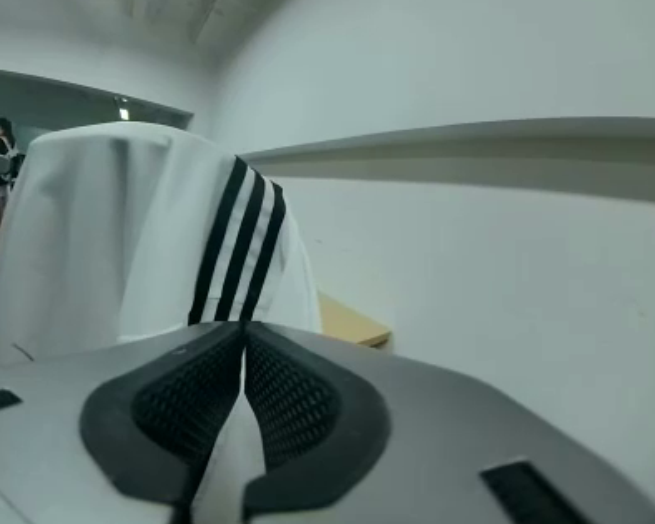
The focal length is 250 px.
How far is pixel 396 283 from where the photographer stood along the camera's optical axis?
3.481 ft

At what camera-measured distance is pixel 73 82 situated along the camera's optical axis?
1.412 meters

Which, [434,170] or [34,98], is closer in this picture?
[434,170]

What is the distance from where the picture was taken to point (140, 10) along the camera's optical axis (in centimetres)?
143.8

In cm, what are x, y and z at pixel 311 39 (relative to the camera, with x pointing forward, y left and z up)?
(113.6, 0.4, 128.7)

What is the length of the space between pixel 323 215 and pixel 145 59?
3161 mm

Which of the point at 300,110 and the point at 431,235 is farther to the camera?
the point at 300,110

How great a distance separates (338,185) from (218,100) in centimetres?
226.9

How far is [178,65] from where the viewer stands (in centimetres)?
221.7

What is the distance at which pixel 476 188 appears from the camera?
0.796m

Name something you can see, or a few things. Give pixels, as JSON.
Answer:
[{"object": "striped sleeve", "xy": [238, 242]}]

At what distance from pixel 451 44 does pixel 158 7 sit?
11.363 feet

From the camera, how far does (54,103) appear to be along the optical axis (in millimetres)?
2580

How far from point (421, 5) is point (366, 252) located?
3.400 feet

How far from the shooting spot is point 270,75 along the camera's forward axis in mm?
1483

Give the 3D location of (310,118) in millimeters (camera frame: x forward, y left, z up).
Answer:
(1191, 59, 741)

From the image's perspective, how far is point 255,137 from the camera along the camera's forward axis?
1648 mm

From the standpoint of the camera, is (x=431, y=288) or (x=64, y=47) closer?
(x=431, y=288)
